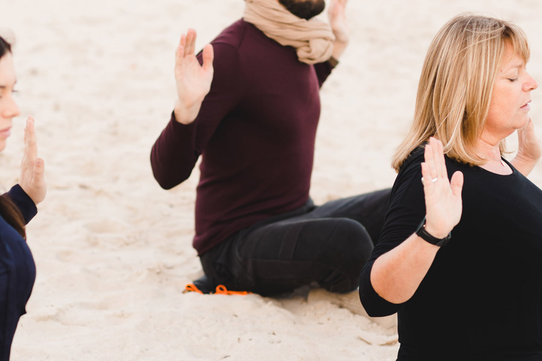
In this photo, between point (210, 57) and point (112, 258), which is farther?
point (112, 258)

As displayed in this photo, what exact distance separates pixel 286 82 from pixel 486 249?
3293 millimetres

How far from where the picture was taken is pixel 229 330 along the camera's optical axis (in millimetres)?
7667

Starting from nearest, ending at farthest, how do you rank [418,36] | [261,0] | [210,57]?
[210,57] → [261,0] → [418,36]

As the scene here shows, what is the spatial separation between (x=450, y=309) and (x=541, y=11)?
12160 millimetres

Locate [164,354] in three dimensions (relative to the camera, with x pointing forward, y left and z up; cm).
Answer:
(716, 46, -75)

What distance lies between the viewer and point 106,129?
1243cm

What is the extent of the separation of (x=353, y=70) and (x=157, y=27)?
2084 millimetres

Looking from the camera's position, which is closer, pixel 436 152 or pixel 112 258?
pixel 436 152

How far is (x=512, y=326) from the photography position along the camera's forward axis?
5.35 meters

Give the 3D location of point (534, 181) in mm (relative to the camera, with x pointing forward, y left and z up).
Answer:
(11433, -1807, -4)

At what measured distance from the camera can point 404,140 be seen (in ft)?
18.3

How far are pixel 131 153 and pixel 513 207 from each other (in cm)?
682

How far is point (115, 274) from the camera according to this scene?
880cm

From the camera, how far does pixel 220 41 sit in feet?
27.0

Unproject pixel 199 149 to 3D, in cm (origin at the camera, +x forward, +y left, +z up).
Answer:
(800, 34, 15)

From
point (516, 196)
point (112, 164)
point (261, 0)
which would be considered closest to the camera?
point (516, 196)

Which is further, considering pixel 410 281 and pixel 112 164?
pixel 112 164

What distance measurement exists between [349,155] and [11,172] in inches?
98.8

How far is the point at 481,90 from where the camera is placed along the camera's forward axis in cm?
527

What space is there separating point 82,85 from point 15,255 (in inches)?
368

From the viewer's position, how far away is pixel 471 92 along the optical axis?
5.29 meters

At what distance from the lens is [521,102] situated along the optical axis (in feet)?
17.6
